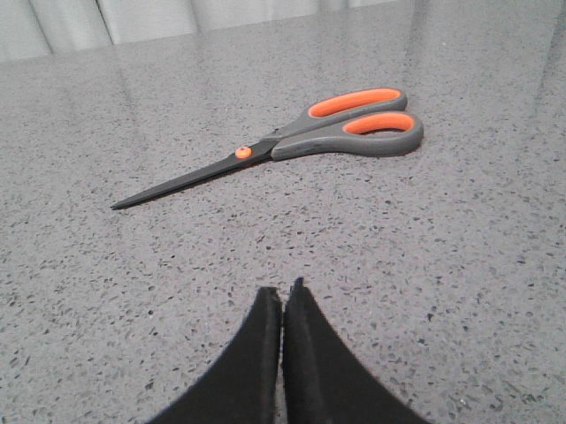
Would you say the scissors near (x=348, y=123) is left or right of the gripper? Tell me briefly.
From the hand's current position, the scissors near (x=348, y=123) is to the right.
how far forward must the claw go to be level with the scissors near (x=348, y=123)
Tell me briefly.
The approach-axis offset between the TCP and the scissors near (x=348, y=123) is 18.1 cm.
